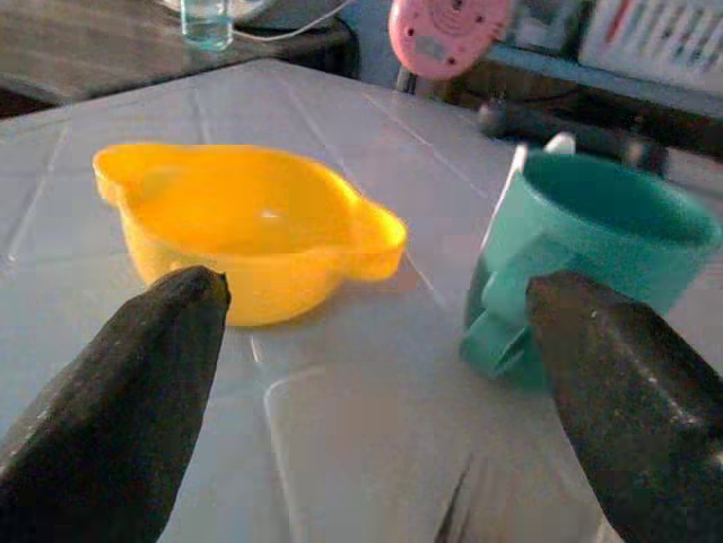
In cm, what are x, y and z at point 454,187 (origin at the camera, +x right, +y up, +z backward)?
(7.5, 6.0, -36.5)

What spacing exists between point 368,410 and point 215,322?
0.098 meters

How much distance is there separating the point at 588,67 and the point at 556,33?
0.057 meters

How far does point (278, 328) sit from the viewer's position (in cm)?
19.8

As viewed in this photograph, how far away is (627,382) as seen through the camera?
66 millimetres

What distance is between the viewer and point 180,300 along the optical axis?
76mm

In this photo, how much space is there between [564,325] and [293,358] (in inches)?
4.87

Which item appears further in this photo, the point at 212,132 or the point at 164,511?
the point at 212,132

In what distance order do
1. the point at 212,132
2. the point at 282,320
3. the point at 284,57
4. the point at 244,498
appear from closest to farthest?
the point at 244,498
the point at 282,320
the point at 212,132
the point at 284,57

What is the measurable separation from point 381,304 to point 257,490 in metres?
0.107

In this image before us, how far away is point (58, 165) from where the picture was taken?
0.284m

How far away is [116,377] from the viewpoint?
0.195 ft

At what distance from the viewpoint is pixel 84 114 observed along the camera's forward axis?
36.2cm

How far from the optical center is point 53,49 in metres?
0.514

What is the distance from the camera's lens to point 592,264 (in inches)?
5.81

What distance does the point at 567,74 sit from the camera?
549 millimetres

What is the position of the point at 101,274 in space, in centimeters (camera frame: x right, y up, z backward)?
(-11.9, -0.6, -20.7)

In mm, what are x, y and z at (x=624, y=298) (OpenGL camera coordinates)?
(45, -6, -77)

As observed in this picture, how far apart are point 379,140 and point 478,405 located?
303 millimetres

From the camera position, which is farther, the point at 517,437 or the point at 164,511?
the point at 517,437

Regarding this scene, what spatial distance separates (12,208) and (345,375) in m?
0.199

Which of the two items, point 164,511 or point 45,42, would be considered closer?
point 164,511

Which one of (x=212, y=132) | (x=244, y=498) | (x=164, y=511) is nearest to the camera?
(x=164, y=511)
